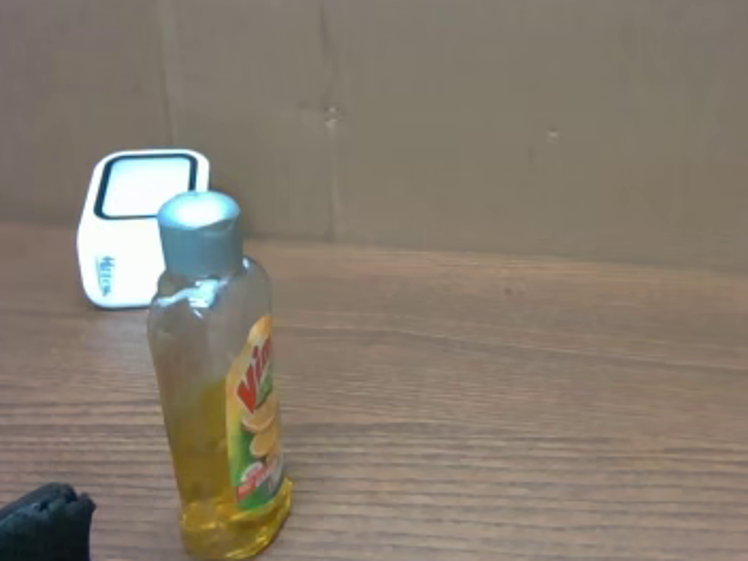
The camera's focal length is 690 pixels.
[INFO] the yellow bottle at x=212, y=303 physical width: 4.7 cm
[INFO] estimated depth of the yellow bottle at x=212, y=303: 27.0 cm
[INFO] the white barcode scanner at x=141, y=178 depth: 54.6 cm
